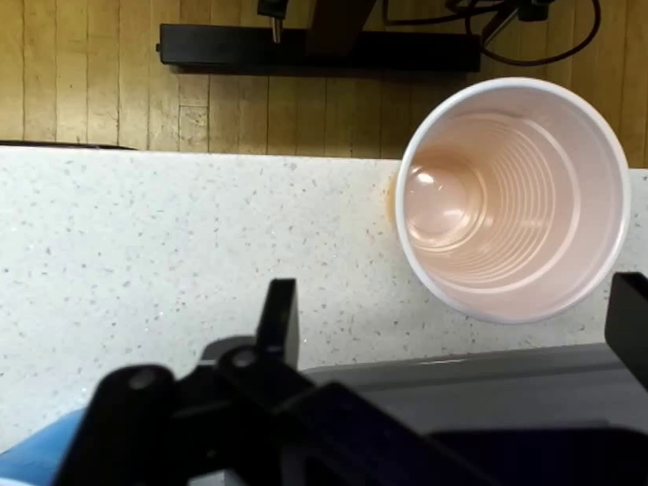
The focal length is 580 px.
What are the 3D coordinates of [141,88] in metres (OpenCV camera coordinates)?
(-0.358, -0.306, 1.154)

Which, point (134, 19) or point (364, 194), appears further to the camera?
point (134, 19)

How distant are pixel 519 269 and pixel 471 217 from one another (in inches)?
3.01

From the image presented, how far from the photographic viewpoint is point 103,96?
3.782ft

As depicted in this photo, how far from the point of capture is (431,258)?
1.054 ft

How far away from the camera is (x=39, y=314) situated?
1.059ft

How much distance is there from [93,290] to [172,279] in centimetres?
4.3

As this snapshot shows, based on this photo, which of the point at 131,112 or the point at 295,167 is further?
the point at 131,112

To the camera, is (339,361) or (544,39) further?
(544,39)

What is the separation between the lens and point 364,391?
34.2 centimetres

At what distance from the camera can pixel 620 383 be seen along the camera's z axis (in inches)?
13.98

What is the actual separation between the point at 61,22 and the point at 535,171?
44.48 inches

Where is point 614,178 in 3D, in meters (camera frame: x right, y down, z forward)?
(0.113, -0.025, 0.223)

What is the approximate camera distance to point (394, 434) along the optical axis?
0.087 metres

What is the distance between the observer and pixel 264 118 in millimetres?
1166

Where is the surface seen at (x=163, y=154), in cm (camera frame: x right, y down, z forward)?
(-8.9, -4.9, 32.6)

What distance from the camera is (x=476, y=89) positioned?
219mm

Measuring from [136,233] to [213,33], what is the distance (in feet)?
2.798

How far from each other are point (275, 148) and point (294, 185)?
0.859m

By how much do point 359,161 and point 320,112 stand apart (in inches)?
33.91

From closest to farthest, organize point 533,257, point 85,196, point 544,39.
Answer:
point 533,257
point 85,196
point 544,39

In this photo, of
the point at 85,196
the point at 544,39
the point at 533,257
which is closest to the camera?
the point at 533,257

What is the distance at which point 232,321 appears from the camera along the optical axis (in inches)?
13.07
